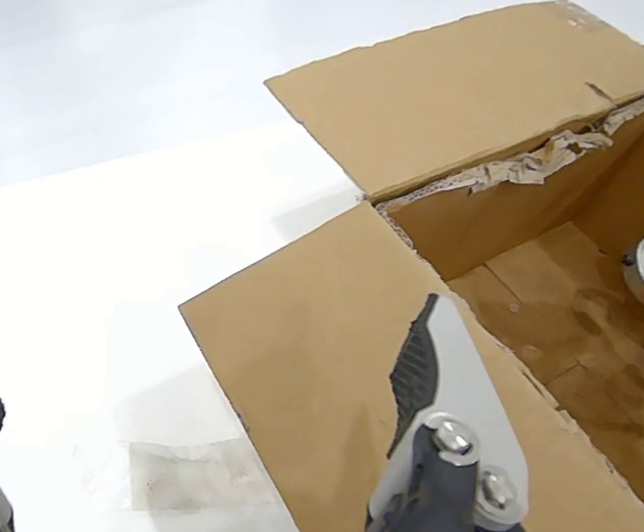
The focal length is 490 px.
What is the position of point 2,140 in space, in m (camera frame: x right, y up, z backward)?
(-0.953, 0.393, -1.306)

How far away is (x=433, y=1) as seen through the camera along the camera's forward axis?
2.140 metres

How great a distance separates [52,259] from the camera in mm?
405

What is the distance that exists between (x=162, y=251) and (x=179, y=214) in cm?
4.7

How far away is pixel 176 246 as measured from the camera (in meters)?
0.443

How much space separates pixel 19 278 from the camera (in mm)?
385

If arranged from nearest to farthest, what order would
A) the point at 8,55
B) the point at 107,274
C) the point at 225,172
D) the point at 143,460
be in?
the point at 143,460, the point at 107,274, the point at 225,172, the point at 8,55

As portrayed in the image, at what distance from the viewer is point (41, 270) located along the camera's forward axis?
395 mm

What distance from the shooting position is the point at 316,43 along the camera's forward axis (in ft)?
6.058

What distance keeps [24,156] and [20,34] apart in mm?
708

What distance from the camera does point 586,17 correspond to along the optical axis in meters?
0.452

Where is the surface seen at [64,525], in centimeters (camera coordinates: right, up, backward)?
(-16.4, -17.3, -28.7)

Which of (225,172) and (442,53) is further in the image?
(225,172)

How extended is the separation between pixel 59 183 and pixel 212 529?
35.5 centimetres

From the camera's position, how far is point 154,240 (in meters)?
0.441

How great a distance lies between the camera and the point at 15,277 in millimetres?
385

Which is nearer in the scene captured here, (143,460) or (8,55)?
(143,460)

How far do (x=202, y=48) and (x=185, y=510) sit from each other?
1.738m

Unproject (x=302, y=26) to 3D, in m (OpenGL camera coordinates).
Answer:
(-0.070, 0.904, -1.905)

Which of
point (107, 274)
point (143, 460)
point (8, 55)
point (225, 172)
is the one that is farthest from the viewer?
point (8, 55)

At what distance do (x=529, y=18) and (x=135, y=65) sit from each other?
1.513 metres

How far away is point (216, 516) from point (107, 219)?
28.3 cm
